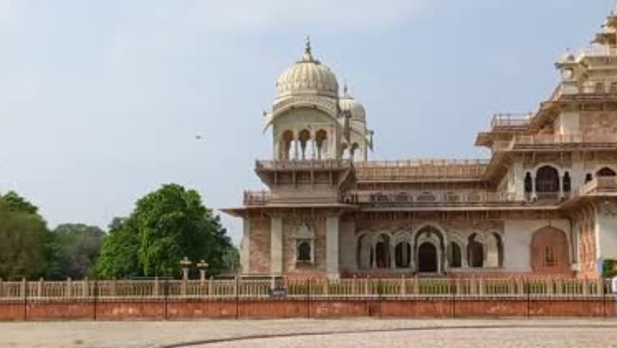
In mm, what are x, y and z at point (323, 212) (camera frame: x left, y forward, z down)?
(-766, 47849, 1989)

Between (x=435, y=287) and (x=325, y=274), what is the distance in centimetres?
1745

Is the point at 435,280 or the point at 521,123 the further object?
the point at 521,123

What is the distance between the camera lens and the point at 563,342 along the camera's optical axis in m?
18.6

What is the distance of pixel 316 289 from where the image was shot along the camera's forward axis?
30828mm

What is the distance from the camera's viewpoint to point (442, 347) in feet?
58.7

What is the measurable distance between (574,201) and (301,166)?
13.6 meters

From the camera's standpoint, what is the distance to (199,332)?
23427mm

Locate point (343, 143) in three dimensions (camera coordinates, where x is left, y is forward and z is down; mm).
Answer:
(-1944, 52211, -1707)

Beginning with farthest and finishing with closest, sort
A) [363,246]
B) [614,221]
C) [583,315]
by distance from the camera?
[363,246], [614,221], [583,315]

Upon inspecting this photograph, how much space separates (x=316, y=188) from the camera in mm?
47921

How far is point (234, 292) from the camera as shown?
31.0m

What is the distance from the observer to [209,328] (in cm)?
2489

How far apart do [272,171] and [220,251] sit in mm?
25465

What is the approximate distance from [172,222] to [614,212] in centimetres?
2555

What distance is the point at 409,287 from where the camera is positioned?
99.3 feet

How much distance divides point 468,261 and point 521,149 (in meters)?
7.21

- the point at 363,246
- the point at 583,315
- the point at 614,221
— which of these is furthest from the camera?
the point at 363,246

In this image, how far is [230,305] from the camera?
30817 millimetres

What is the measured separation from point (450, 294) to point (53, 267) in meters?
49.6

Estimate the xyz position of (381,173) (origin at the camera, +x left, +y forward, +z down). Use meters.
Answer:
(-4.49, 57.50, -0.05)

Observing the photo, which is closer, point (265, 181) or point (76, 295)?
point (76, 295)

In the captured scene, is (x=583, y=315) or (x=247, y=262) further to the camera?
(x=247, y=262)
